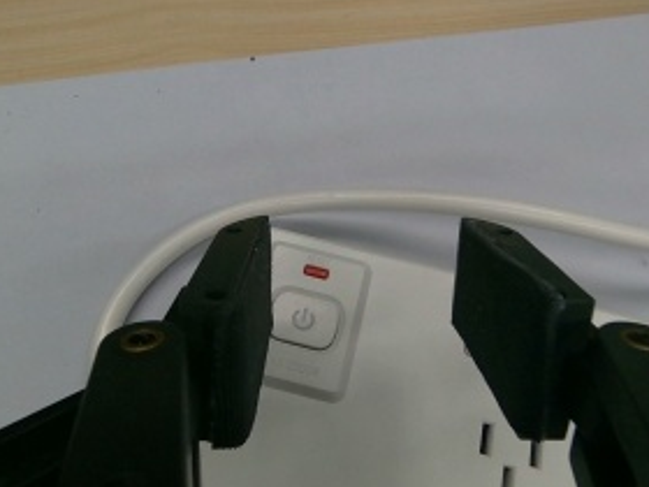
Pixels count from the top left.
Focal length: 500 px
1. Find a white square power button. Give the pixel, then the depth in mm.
304,318, 131 mm
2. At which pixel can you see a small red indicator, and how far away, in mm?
314,272, 136 mm
